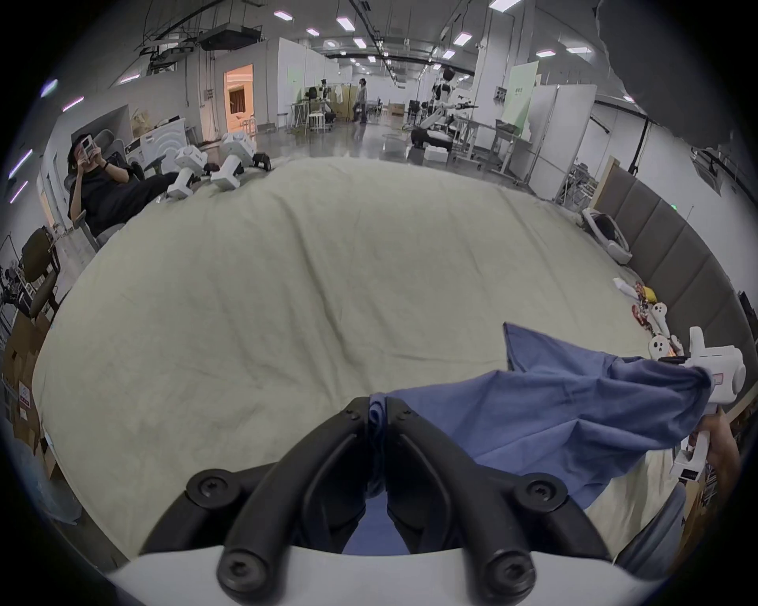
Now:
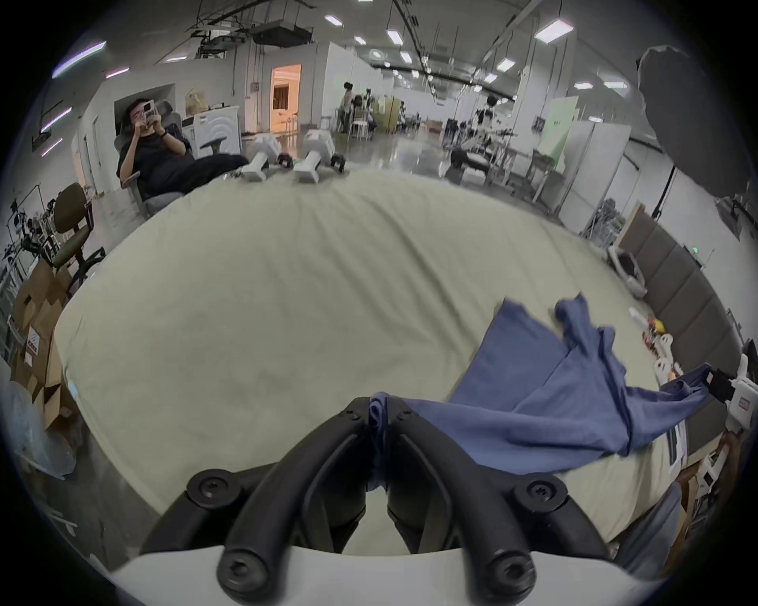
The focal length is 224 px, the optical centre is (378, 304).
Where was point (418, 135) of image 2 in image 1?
[381, 121]
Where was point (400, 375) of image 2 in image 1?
[256, 429]
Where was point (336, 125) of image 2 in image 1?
[294, 121]
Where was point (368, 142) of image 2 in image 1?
[326, 133]
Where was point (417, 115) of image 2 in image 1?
[378, 100]
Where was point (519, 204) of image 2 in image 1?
[486, 177]
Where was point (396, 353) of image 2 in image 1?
[256, 400]
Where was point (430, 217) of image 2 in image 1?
[349, 204]
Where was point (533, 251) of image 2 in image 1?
[487, 225]
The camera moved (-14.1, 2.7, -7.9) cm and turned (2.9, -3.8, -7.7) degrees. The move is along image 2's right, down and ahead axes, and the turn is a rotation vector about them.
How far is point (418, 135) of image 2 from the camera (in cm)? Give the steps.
Match in image 1: (381, 121)
Lens distortion: too large to triangulate
Depth: about 520.8 cm
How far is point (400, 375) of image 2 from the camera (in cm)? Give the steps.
Match in image 1: (256, 429)
Lens distortion: too large to triangulate
Depth: about 24.7 cm
